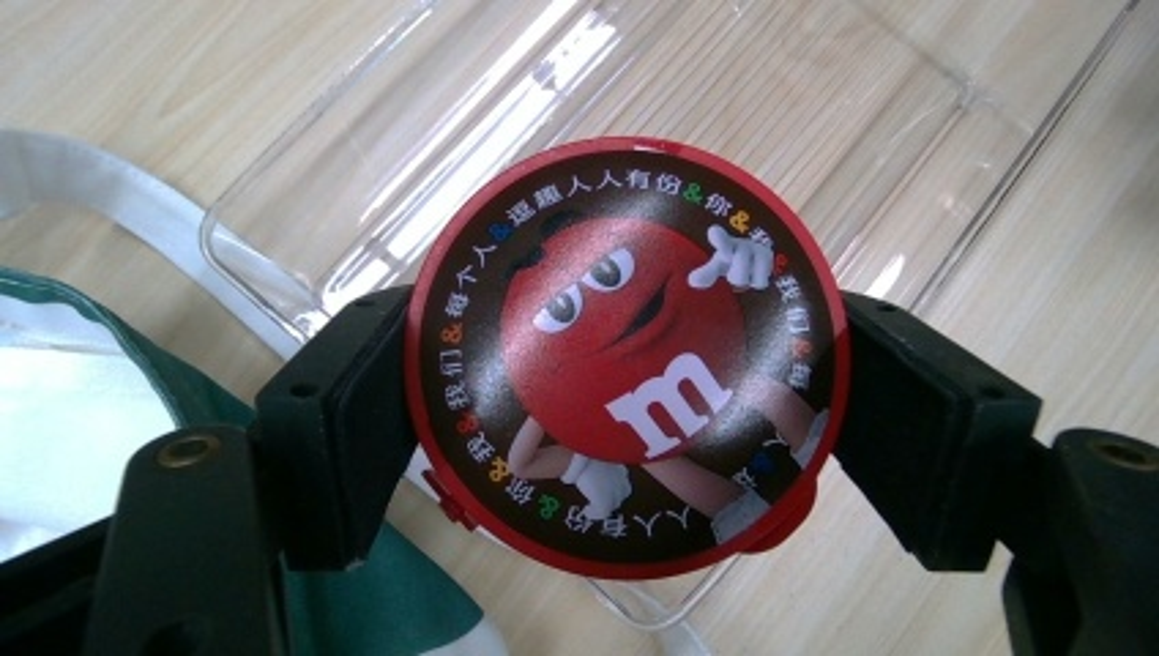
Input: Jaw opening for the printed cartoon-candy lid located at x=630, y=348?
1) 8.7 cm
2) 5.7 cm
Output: 2
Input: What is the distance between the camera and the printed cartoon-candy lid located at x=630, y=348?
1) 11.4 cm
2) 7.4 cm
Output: 2
